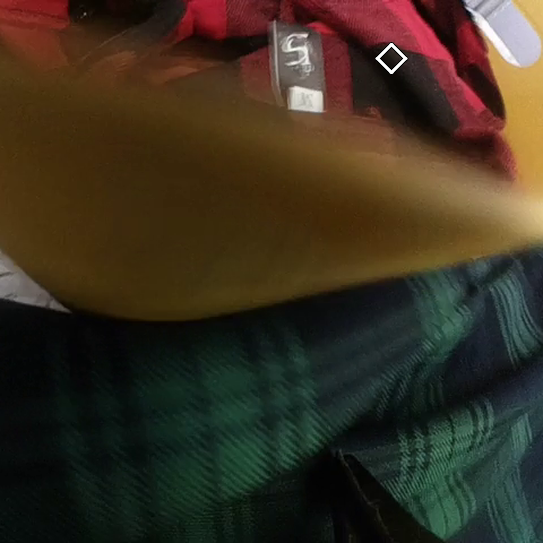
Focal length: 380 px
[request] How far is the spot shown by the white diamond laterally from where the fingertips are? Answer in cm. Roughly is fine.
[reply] 6 centimetres to the right
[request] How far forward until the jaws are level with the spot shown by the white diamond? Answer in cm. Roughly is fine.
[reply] around 7 centimetres
